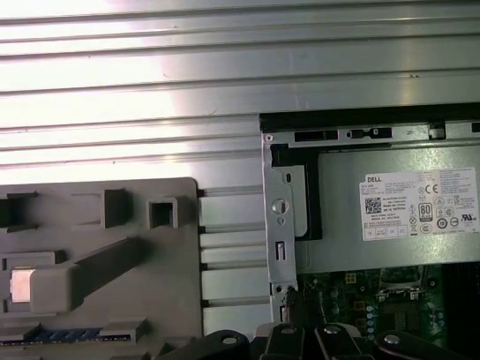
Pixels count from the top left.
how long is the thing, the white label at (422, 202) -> 3 inches
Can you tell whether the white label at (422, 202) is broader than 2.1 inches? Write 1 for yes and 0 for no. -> 0
